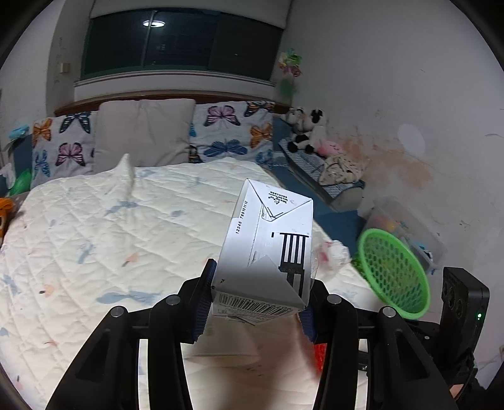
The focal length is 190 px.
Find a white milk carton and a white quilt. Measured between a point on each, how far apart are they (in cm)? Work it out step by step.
White milk carton: at (268, 252), depth ≈ 8.3 cm
White quilt: at (110, 236), depth ≈ 26.7 cm
Offset in the image plane ≈ 24.8 cm
Depth offset = 26.7 − 8.3 = 18.4 cm
Total distance = √(offset in the image plane² + depth offset²) = √(24.8² + 18.4²) = 30.9 cm
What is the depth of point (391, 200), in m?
0.871
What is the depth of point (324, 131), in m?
1.197
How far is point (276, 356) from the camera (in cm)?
19.0
